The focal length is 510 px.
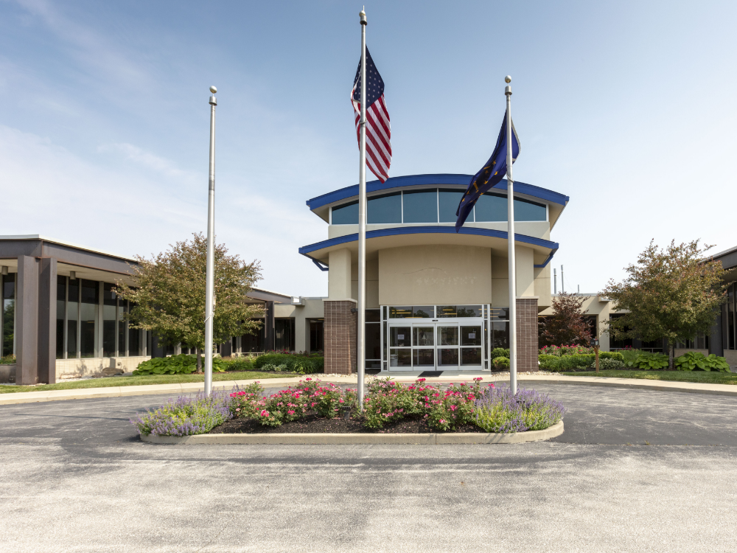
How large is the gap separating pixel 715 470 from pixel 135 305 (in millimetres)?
28985

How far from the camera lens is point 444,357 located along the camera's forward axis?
23.0 metres

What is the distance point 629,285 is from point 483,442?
53.5ft

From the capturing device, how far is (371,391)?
35.4 feet

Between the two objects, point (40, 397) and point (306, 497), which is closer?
point (306, 497)

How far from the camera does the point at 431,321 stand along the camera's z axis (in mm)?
22903

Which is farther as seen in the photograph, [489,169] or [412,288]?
[412,288]

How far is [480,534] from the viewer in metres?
5.13

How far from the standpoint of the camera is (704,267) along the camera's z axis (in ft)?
69.6

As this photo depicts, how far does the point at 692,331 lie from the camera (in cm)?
2113

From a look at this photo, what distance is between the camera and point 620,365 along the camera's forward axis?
2352 cm

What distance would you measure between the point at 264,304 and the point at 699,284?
25703 millimetres

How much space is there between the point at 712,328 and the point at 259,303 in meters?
26.8

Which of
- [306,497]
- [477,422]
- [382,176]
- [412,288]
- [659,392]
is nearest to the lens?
[306,497]

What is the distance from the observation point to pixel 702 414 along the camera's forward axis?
11.7m

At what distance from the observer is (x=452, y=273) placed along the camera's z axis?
22.8 metres

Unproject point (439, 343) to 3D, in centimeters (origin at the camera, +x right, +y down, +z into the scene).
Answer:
(322, 303, 2301)

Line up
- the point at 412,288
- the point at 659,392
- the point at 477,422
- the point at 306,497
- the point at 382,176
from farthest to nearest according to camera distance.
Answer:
the point at 412,288 → the point at 659,392 → the point at 382,176 → the point at 477,422 → the point at 306,497

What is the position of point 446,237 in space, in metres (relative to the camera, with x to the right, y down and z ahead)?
(3.37, -1.66, 21.78)

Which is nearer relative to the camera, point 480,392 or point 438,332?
point 480,392

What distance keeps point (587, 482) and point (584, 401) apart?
7.90 m

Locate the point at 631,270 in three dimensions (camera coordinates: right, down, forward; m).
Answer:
(11.56, -0.25, 22.03)

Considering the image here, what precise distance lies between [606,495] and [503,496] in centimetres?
128
